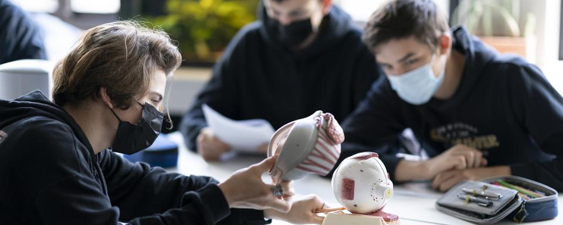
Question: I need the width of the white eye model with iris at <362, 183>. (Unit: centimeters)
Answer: roughly 11.4 cm

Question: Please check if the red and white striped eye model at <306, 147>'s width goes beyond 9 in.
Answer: no

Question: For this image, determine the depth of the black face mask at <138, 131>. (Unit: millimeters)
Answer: roughly 1827 mm

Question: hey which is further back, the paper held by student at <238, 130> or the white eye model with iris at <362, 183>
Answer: the paper held by student

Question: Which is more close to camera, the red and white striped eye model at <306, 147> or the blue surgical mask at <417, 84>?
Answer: the red and white striped eye model

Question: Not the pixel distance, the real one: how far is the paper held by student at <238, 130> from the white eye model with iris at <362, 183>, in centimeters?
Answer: roughly 73.1 cm

